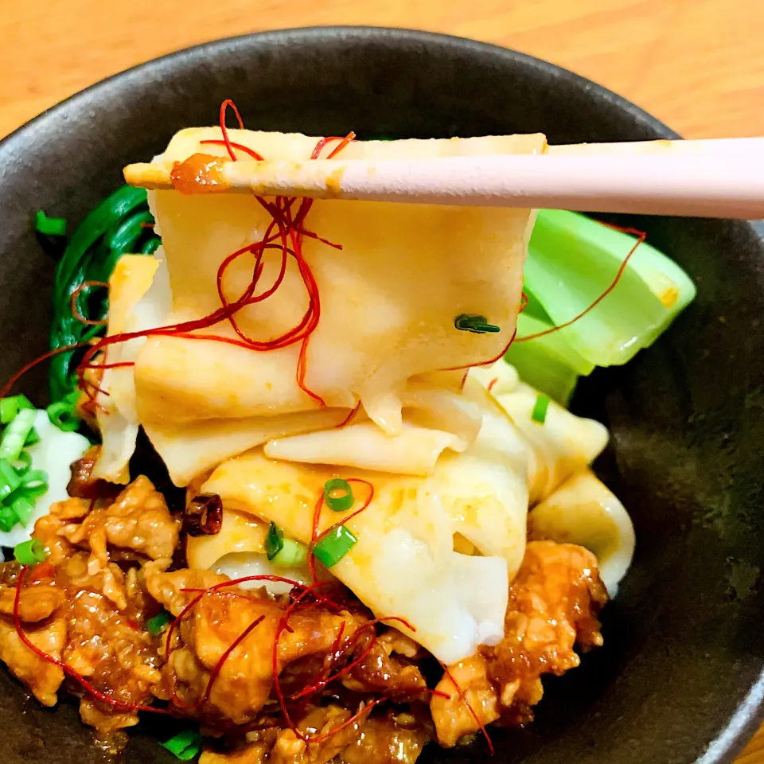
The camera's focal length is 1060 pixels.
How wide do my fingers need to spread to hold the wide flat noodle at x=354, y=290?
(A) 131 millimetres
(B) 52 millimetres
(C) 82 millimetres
(B)
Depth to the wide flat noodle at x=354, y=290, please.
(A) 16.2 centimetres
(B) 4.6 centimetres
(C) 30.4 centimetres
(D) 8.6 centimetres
(A)
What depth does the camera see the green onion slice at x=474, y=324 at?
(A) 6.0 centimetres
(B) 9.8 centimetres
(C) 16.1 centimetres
(C)
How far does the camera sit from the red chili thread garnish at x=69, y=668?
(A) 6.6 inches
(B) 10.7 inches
(A)
